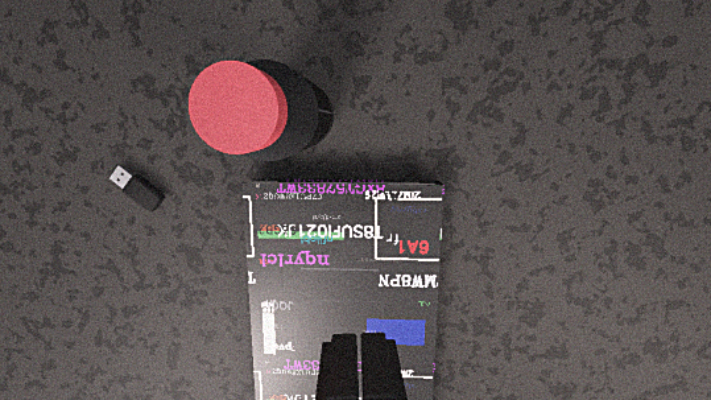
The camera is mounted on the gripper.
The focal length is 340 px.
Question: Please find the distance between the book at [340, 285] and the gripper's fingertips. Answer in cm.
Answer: around 12.6 cm

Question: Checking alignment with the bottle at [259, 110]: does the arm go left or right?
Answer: left

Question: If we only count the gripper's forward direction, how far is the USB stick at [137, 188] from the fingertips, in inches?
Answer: around 5.4 in

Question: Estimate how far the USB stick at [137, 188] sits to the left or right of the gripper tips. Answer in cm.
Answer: left by 14.7 cm

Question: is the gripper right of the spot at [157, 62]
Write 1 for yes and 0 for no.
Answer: 1

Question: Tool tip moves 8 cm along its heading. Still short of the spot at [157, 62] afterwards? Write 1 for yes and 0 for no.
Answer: 1

